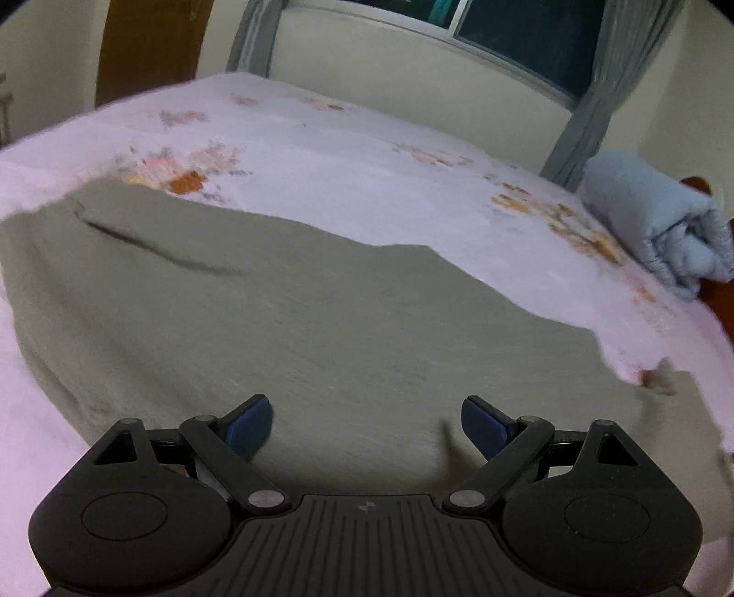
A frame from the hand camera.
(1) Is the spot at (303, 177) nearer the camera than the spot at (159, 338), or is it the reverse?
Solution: The spot at (159, 338).
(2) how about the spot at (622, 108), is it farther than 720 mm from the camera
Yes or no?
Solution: Yes.
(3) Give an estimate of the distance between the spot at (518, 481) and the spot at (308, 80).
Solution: About 1775 mm.
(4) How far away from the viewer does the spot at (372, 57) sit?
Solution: About 1268 mm.
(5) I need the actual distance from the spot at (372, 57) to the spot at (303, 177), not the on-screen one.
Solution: About 1361 mm.
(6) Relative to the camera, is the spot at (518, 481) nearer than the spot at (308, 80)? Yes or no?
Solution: Yes.
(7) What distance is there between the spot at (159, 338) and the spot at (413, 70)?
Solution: About 1670 mm.
